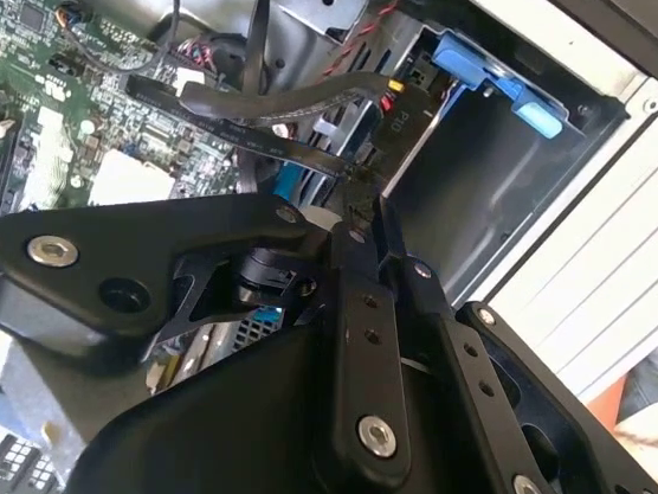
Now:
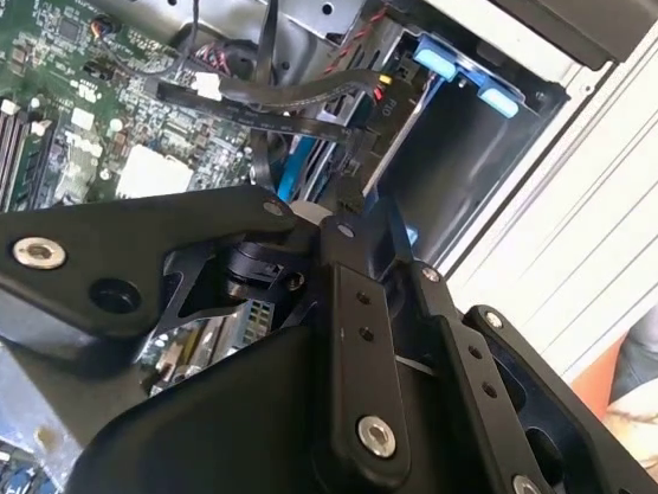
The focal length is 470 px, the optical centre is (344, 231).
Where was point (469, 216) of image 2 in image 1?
[494, 251]
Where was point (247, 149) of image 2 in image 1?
[236, 158]
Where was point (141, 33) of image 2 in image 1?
[115, 24]
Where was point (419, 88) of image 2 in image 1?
[437, 97]
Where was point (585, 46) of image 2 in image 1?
[654, 52]
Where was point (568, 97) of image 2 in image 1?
[627, 115]
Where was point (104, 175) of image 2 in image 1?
[76, 183]
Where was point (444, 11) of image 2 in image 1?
[478, 2]
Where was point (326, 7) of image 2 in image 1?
out of view
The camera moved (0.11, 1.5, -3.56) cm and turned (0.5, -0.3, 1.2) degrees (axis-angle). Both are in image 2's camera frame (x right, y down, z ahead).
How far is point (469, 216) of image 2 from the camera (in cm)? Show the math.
Match in image 1: (494, 251)
Lens distortion: small
Without the rotation = (494, 251) rotated by (-0.5, 0.3, -1.2) degrees = (497, 252)
Parallax in y = 252 − 216 = 36 px
Pixels from centre = 252 − 231 = 21 px
Depth = (focal length × move down − pixels from centre × move ahead) ÷ parallax = (470 × 1.5 − 21 × (-3.56)) ÷ 36 = (705 − (-74.76)) ÷ 36 = 779.76 ÷ 36 = 21.7 cm
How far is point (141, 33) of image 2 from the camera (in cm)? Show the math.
Match in image 1: (115, 24)
Lens distortion: small
Without the rotation = (115, 24) rotated by (-0.5, 0.3, -1.2) degrees = (115, 34)
Parallax in x = 115 − 141 = -26 px
Pixels from centre = 115 − 344 = -229 px
Depth = (focal length × move right − pixels from centre × move ahead) ÷ parallax = (470 × 0.11 − (-229) × (-3.56)) ÷ (-26) = (51.7 − 815.24) ÷ (-26) = -763.54 ÷ (-26) = 29.4 cm
